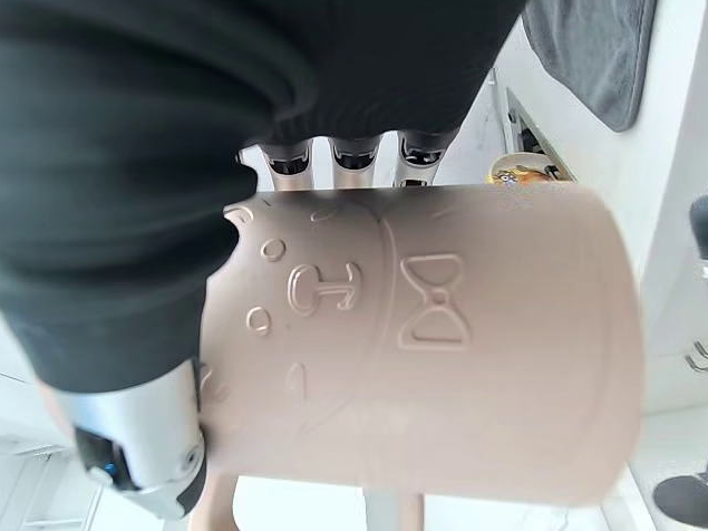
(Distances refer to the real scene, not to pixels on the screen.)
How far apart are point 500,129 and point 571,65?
1.422 ft

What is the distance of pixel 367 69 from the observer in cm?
6.7

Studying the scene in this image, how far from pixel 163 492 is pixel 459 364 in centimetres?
6.9

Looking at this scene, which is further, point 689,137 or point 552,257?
point 689,137

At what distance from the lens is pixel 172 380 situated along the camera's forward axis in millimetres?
63

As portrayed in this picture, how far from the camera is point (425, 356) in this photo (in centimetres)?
7.6

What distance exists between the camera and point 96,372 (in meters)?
0.055

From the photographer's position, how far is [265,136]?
0.202 ft

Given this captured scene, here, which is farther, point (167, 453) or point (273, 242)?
point (273, 242)

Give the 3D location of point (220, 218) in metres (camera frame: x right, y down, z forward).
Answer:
(-0.023, -0.008, 0.060)

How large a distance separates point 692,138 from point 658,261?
0.177 meters

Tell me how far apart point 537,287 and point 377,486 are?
0.065 m

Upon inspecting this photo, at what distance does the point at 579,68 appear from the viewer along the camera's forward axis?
48.5 centimetres

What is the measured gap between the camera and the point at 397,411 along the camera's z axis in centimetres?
7.6

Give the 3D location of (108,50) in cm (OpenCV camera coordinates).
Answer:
(-2.7, -2.3, 3.8)

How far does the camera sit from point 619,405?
7.1 cm

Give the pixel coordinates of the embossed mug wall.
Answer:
(420, 353)

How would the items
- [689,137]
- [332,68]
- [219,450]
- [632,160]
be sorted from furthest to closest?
1. [632,160]
2. [689,137]
3. [219,450]
4. [332,68]
